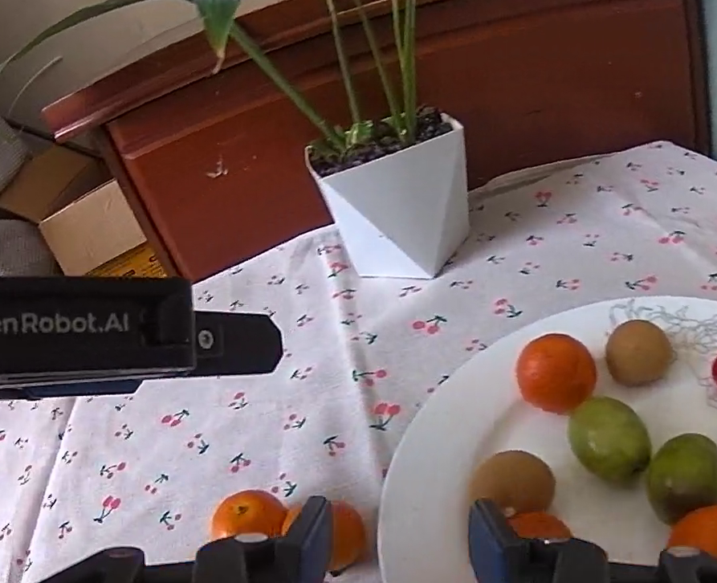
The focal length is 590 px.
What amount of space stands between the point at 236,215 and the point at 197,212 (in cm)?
2.9

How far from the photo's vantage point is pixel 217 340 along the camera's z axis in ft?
0.517

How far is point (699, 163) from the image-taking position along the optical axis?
38.4 cm

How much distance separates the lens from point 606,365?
243mm

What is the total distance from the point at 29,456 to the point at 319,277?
0.758 feet

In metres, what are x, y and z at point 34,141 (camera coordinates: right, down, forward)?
(-0.452, -0.222, 0.735)

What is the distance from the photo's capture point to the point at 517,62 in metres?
0.393

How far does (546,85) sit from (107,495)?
0.391 meters

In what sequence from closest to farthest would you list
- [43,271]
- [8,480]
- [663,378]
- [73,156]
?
1. [663,378]
2. [8,480]
3. [43,271]
4. [73,156]

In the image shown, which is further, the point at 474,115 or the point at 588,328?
the point at 474,115

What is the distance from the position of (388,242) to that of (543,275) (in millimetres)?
92

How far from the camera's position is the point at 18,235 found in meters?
0.536

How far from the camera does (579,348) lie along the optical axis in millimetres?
224

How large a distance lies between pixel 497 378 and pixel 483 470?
0.063 metres

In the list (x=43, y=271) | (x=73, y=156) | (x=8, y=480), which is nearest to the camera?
(x=8, y=480)

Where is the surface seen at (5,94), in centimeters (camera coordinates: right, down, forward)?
(-51.2, -30.2, 73.0)

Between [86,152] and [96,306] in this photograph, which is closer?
[96,306]

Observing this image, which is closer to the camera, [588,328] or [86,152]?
[588,328]

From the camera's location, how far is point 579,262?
331 millimetres

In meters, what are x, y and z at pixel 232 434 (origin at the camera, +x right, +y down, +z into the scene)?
(-0.065, 0.072, 0.297)

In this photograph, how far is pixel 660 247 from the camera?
314mm

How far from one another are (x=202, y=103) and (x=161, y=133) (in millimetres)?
36

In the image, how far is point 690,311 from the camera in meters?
0.242
